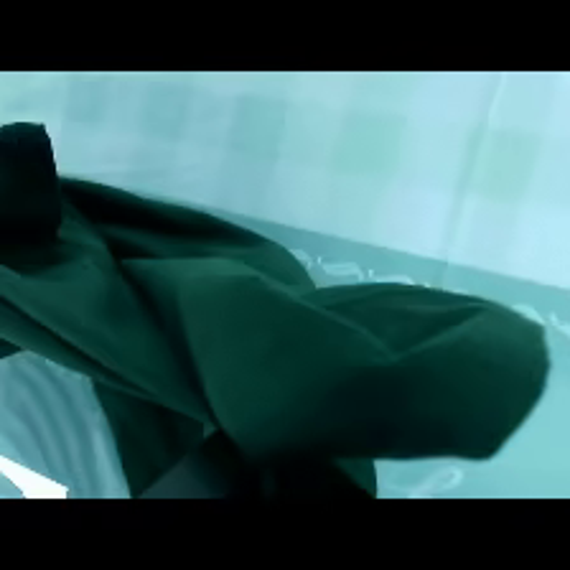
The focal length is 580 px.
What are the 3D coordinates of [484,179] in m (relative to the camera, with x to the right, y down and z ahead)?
(0.138, -0.080, 0.340)

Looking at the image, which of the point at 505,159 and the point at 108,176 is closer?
the point at 505,159

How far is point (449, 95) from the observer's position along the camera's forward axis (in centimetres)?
35.2

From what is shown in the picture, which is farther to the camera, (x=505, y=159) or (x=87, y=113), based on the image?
(x=87, y=113)

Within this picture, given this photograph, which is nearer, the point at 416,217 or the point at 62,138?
the point at 416,217

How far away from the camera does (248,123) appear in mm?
405

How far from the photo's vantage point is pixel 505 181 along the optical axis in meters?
0.34

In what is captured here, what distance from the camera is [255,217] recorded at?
0.40 meters

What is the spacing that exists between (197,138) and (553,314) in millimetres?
261

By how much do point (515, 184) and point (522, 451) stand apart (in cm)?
15.0

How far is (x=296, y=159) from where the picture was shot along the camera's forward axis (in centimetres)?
38.9

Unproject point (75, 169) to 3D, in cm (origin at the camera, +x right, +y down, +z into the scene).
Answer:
(-13.8, -11.8, 46.8)

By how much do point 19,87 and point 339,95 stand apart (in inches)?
11.23

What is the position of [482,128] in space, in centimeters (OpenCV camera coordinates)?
(13.8, -11.1, 34.3)

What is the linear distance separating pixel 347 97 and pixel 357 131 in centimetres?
2.4

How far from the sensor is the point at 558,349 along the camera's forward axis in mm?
316

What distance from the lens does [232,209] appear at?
1.333 ft

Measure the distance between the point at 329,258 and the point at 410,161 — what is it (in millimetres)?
77

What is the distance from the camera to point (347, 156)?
0.37 metres

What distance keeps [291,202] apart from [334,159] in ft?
0.13

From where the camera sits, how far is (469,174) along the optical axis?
0.34 meters
